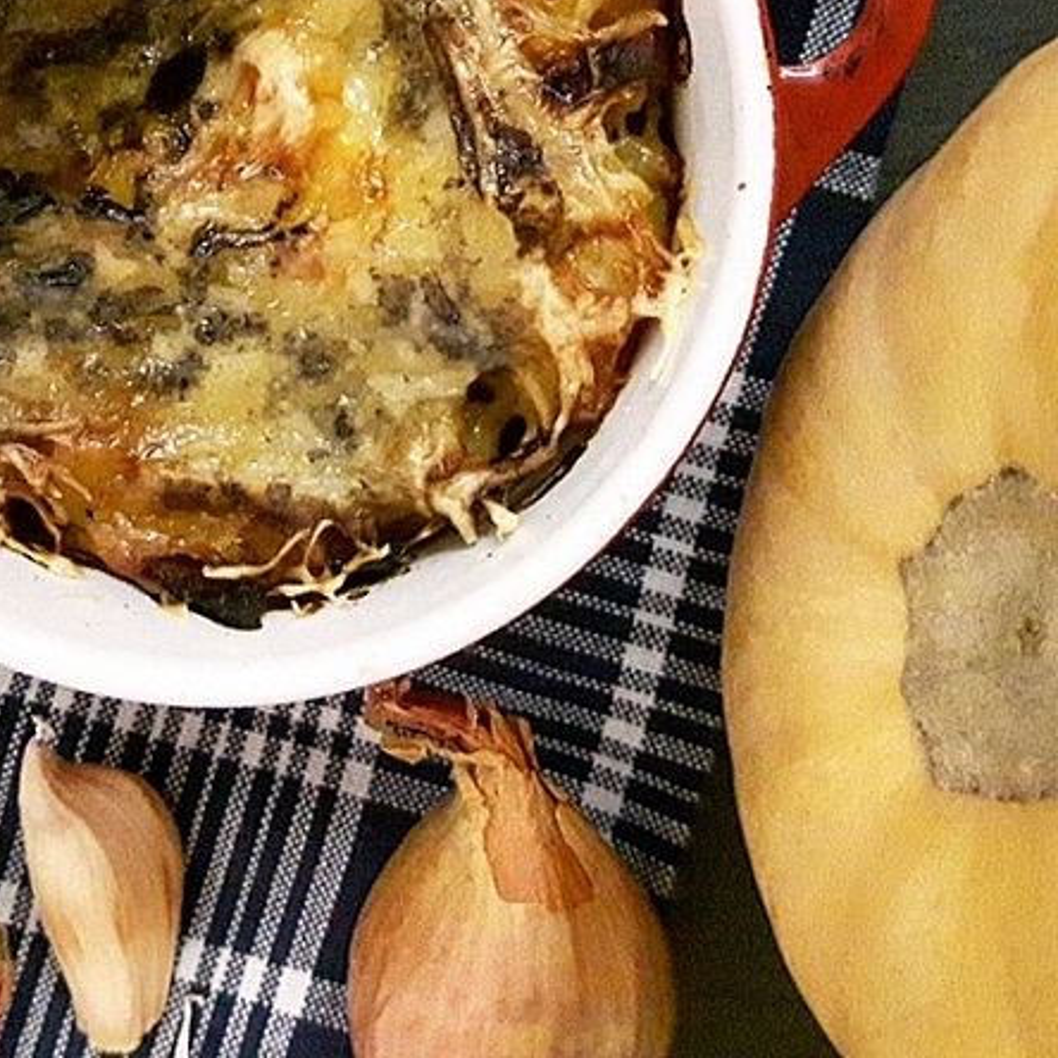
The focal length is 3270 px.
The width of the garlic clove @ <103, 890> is 15 mm.
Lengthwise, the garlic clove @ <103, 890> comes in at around 33 mm.
